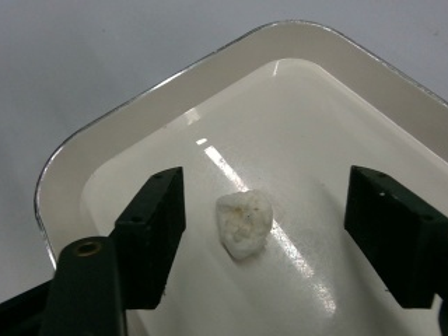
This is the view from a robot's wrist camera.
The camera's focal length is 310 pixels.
Prompt: So how far away from us is the tray at (291, 108) in this picture?
Response: 0.145 m.

Prompt: Compared to 0.031 m, is the white fluffy puff at (244, 207) wider? True or false?
Response: False.

Prompt: How far into the scene is the white fluffy puff at (244, 207), counting from the camera?
Response: 0.114 m.

